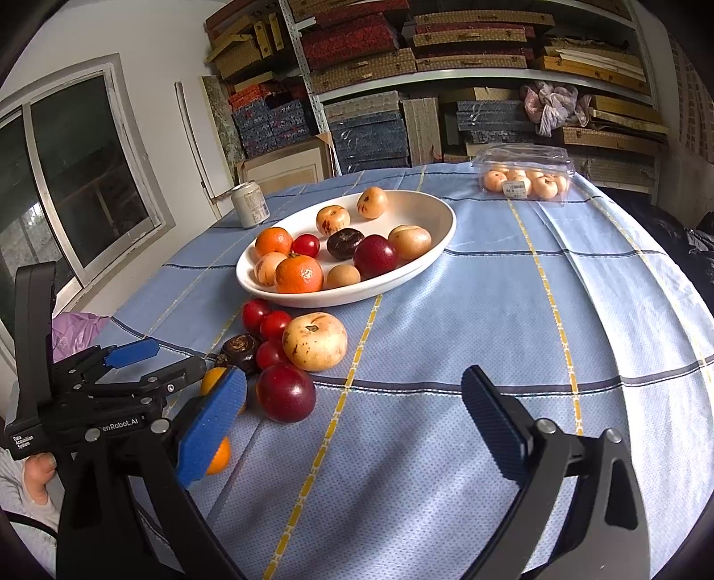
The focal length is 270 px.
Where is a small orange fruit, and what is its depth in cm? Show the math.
Pixel: (298, 275)
Edge pixels: (275, 274), (322, 274)
Size in pixels = 322 - 275 = 47 px
Actual size ~ 4.3 cm
Depth = focal length * actual size / size in pixels = 270 * 4.3 / 47 = 24.7 cm
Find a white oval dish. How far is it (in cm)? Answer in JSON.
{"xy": [413, 208], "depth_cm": 35.2}
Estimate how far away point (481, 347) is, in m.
0.179
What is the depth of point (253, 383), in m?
0.204
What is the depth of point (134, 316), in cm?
34.8
